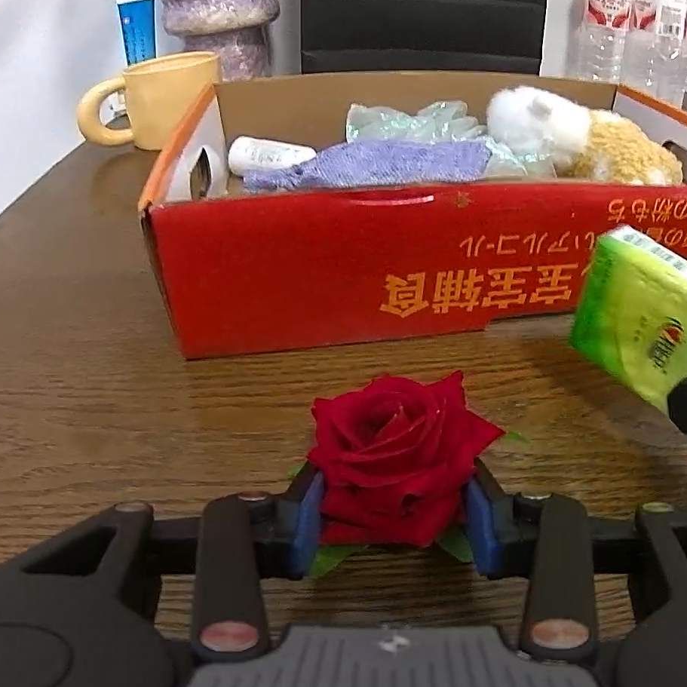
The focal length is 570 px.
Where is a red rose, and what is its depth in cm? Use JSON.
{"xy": [397, 452], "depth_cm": 13.7}
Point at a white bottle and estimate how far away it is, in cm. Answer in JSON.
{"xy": [267, 154], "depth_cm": 36.1}
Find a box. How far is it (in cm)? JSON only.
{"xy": [401, 272], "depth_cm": 21.9}
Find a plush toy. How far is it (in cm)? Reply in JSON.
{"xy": [581, 135], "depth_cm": 33.8}
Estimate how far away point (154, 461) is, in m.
0.19
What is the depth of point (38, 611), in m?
0.06
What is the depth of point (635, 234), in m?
0.18
